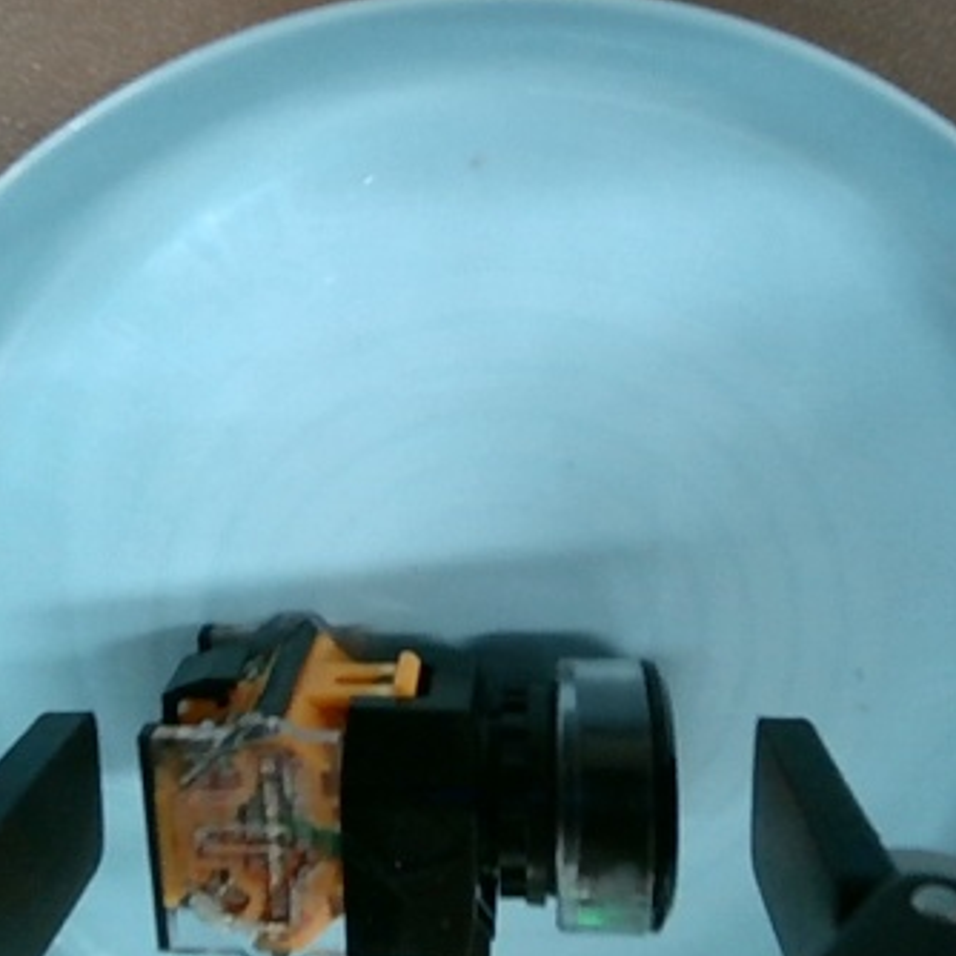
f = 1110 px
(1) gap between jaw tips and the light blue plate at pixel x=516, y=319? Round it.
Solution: Roughly 3 inches
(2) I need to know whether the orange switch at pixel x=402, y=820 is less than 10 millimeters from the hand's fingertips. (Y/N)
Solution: N
